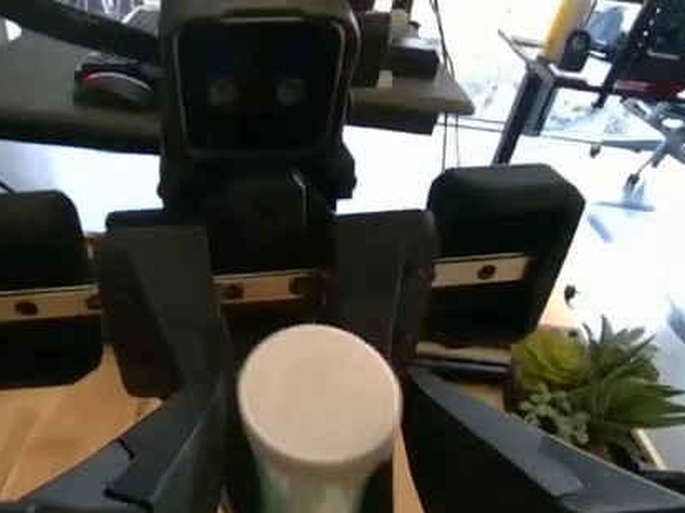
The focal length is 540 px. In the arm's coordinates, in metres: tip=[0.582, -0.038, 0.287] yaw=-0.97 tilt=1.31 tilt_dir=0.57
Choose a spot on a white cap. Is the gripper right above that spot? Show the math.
White cap: at (320, 394)
Spot straight below the gripper: below the image
Error right in the image: about -0.004 m
Error up in the image: about -0.017 m, ignoring height (the point only appears above the landing spot because of the viewpoint)
Image right, in the arm's axes = (cos(yaw), sin(yaw)) = (cos(-0.97), sin(-0.97)) = (0.565, -0.825)
Image up, in the arm's axes = (-sin(yaw), cos(yaw)) = (0.825, 0.565)
Move = error right * image right + error up * image up = -0.004 * (0.565, -0.825) + (-0.017) * (0.825, 0.565) = (-0.016, -0.006) m
New position = tip + move = (0.582, -0.038) + (-0.016, -0.006) = (0.566, -0.044) m
Length of the move = sqrt((-0.016)^2 + (-0.006)^2) = 0.017 m
Lined up (within 0.02 m)? 0.017 < 0.02, so yes
